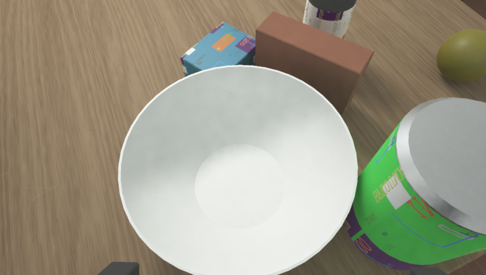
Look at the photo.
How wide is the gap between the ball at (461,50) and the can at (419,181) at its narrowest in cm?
11.8 cm.

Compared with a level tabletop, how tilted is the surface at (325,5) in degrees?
90°.

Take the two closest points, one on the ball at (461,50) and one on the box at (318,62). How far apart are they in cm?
9.0 cm.

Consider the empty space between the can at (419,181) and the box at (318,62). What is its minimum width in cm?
5.7 cm.

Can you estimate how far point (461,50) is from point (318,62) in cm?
14.0 cm.

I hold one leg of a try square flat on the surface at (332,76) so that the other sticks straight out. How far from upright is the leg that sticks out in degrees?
90°.

